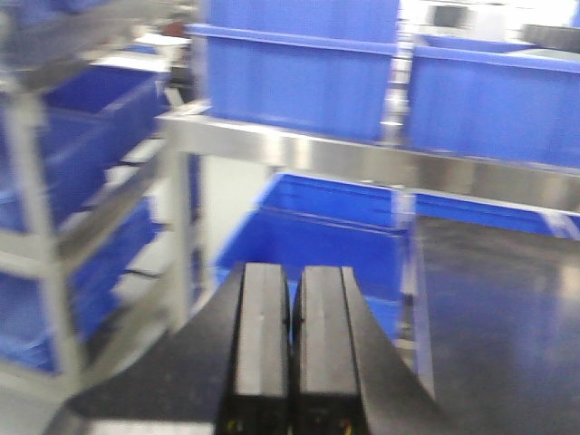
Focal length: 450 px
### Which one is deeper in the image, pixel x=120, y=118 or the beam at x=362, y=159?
pixel x=120, y=118

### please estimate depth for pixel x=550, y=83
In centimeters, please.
approximately 66.6cm

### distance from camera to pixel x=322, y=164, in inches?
approximately 27.7in

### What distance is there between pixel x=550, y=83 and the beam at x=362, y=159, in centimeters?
approximately 29.7cm

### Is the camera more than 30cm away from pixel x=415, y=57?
yes

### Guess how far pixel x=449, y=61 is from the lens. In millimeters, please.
approximately 672mm

